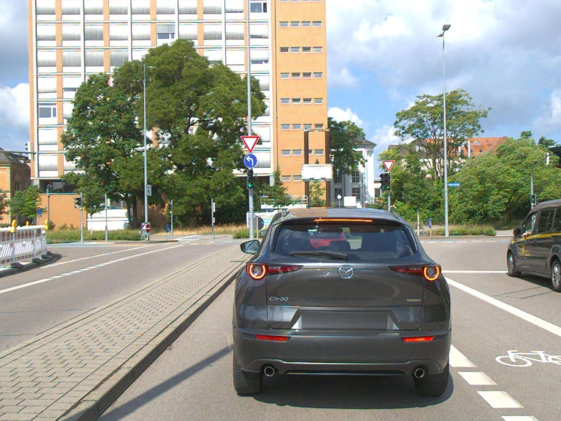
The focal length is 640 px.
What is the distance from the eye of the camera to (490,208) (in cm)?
5636

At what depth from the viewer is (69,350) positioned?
21.5 ft

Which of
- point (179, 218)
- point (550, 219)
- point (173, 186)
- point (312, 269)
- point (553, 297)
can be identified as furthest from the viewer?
point (179, 218)

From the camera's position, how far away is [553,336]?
7.78 m

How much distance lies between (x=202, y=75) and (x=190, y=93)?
228 centimetres

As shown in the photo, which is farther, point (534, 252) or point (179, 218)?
point (179, 218)

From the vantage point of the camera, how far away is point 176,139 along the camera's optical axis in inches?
3006

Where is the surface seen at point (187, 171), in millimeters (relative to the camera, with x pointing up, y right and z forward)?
(3894, -9785, 67410)

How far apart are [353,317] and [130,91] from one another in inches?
2941

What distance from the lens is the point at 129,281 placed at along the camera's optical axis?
14.4 m

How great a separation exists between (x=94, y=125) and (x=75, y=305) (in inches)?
2291

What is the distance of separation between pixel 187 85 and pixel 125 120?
7.24 meters

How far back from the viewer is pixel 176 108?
65.5m

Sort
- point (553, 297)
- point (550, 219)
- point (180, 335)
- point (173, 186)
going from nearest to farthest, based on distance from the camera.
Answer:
point (180, 335), point (553, 297), point (550, 219), point (173, 186)

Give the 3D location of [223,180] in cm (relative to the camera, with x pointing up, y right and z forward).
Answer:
(296, -592, 6697)

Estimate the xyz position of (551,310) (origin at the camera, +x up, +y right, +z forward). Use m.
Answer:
(-1.51, 4.31, 9.95)

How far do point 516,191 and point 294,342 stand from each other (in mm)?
60638

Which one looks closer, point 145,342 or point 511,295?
point 145,342

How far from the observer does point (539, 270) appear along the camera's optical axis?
14.0 meters

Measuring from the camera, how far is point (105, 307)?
31.5ft

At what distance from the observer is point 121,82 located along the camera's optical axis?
71.1 m

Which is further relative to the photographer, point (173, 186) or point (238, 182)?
point (238, 182)

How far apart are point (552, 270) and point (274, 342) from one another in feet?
32.2
